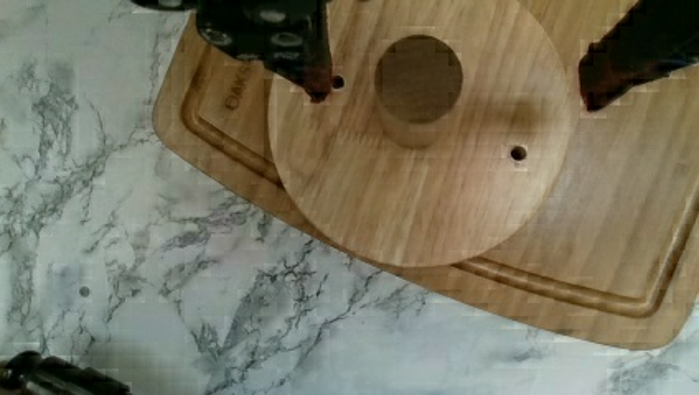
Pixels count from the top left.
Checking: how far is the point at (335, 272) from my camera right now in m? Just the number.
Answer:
0.284
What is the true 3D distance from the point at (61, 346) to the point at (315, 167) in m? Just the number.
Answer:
0.195
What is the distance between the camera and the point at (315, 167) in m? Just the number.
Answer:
0.244
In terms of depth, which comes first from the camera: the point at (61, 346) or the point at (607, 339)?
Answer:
point at (607, 339)
